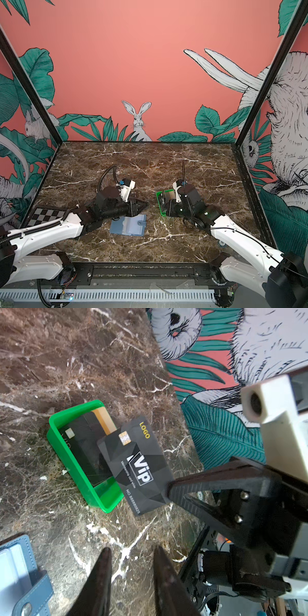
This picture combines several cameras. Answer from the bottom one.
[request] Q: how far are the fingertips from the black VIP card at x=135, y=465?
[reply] 8.9cm
